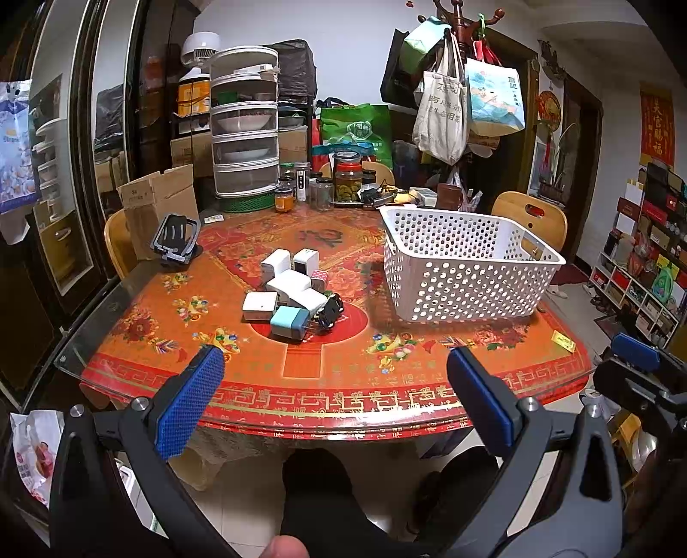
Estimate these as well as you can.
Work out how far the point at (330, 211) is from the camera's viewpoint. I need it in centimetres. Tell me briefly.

The point at (330, 211) has a depth from the camera of 87.8 centimetres.

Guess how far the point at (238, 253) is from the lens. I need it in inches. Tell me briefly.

The distance between the lens and the point at (238, 253) is 23.7 inches.

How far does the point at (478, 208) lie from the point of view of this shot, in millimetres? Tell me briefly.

The distance from the camera to the point at (478, 208) is 1197 millimetres.

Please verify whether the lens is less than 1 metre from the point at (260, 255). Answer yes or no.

Yes.

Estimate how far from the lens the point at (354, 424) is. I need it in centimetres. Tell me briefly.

Seen from the camera, the point at (354, 424) lies at a depth of 25.2 centimetres.

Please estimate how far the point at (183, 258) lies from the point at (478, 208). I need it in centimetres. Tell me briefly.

The distance of the point at (183, 258) from the point at (478, 208) is about 130.4 centimetres.

